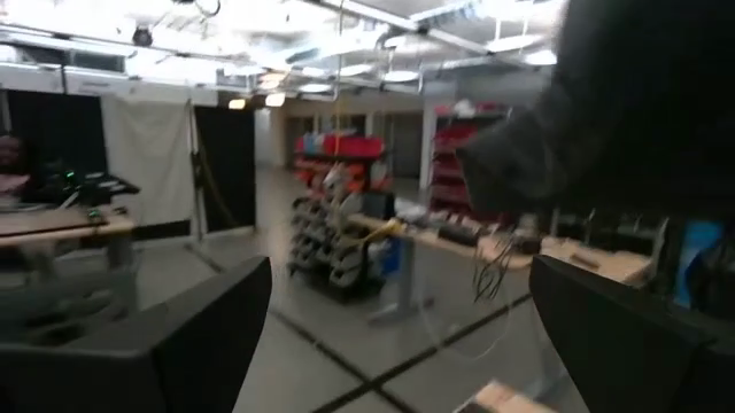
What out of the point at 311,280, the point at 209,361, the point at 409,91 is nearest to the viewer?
the point at 209,361

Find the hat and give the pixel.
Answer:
[620,104]

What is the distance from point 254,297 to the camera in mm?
93

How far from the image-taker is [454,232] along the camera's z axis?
7.675 ft

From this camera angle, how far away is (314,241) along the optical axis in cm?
355.8

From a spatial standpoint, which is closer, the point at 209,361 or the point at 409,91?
the point at 209,361

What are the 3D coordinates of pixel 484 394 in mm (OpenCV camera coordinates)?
(244, 396, 794)

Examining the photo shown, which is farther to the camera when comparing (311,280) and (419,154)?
(419,154)

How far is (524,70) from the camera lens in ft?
17.204

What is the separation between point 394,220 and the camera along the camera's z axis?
2.766 metres

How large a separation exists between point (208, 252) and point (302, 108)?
233.7cm

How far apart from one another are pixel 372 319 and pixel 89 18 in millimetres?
4187

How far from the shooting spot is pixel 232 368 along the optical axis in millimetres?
83

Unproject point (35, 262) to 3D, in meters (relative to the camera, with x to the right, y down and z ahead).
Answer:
(-2.152, 0.335, 2.358)

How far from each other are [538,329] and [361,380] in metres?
1.540

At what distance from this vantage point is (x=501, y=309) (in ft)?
10.789

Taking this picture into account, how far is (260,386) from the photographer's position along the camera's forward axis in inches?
85.31

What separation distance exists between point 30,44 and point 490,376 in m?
5.044
